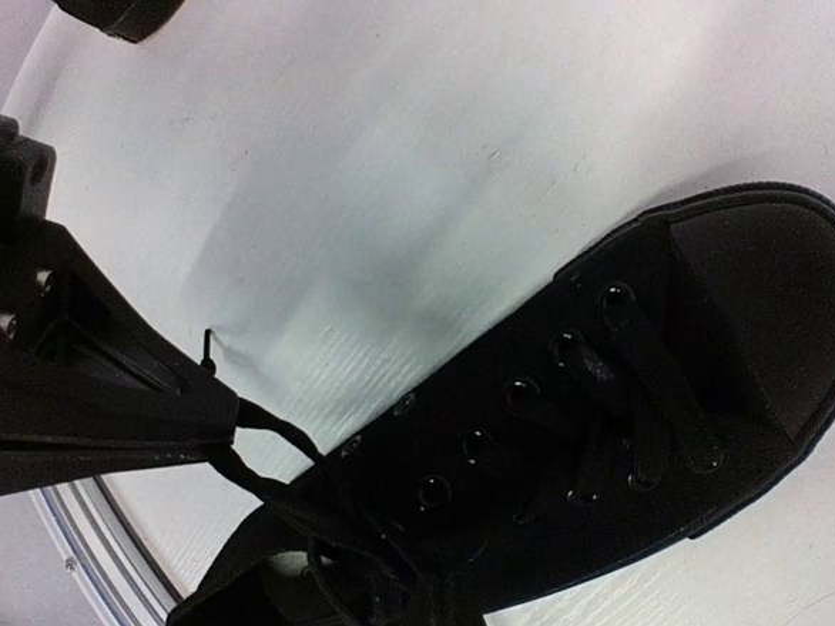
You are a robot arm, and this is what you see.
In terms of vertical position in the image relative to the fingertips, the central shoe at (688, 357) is further up.
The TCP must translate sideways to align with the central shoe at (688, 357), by 5.4 centimetres right.
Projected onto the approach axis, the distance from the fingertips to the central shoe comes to 3.1 centimetres.
